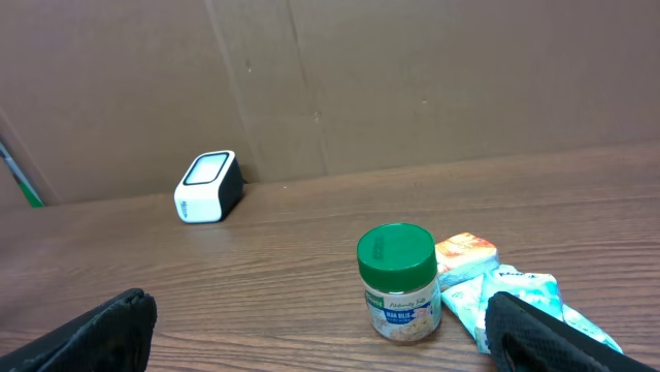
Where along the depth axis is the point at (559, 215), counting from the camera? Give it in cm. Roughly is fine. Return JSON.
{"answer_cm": 40}

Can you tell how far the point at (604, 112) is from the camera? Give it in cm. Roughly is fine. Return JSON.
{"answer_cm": 51}

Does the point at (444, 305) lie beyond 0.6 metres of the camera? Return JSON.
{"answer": false}

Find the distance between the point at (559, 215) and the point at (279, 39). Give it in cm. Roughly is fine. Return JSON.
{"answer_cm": 49}

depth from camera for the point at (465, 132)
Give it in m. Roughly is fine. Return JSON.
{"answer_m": 0.57}

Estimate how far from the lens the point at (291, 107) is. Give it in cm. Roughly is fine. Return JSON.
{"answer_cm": 62}

